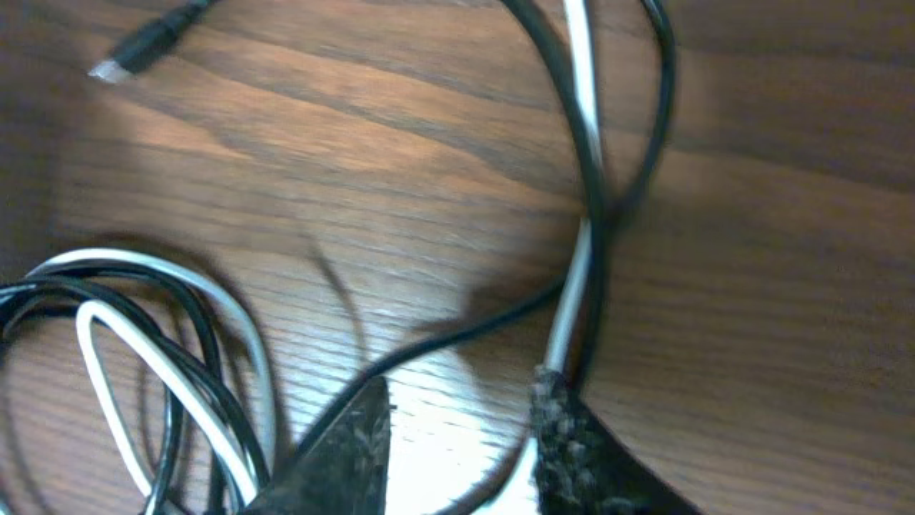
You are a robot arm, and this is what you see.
Check the distance from my fingertips to the black plug near (140, 49).
Answer: 0.152 m.
